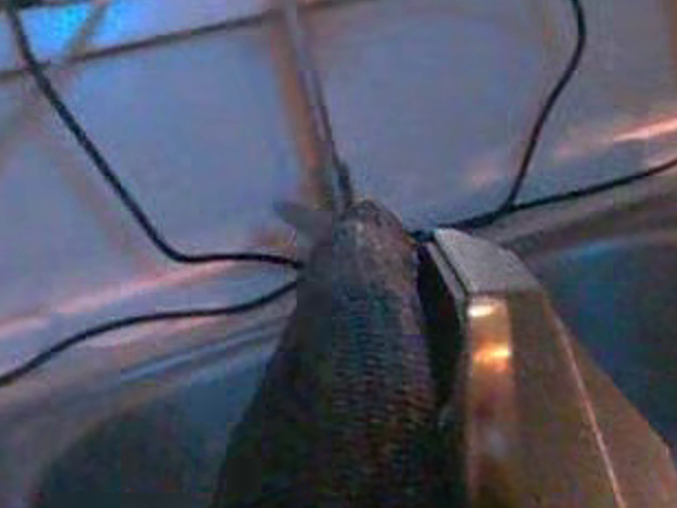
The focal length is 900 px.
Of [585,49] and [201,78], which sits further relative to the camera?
[585,49]

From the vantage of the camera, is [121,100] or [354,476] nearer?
[354,476]

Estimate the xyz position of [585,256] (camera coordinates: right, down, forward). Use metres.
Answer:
(0.168, 0.001, 0.607)

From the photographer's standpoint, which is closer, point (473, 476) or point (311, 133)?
point (473, 476)

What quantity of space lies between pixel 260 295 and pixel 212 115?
13.2 cm

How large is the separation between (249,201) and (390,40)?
0.527 feet

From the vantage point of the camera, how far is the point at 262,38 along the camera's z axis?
24.09 inches

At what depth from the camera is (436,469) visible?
2.59 inches

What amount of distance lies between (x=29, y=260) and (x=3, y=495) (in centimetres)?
19.8

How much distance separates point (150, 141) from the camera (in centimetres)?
59.9

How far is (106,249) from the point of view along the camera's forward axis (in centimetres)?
61.3

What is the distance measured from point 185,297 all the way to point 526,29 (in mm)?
337

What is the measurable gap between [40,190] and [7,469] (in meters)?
0.196

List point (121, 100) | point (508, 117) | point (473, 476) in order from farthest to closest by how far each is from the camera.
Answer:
point (508, 117), point (121, 100), point (473, 476)

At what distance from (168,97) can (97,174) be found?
0.231 feet

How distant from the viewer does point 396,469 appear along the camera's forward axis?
0.210ft

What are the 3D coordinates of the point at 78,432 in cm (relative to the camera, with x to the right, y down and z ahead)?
(-14.6, 9.9, 50.3)

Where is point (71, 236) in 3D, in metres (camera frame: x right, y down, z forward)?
(-0.183, -0.012, 0.603)

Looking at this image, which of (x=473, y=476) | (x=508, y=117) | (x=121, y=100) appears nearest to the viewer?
(x=473, y=476)

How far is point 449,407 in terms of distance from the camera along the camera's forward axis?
0.070 metres

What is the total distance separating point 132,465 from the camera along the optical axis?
521mm

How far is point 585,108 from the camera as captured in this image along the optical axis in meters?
0.727

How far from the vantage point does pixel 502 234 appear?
660mm
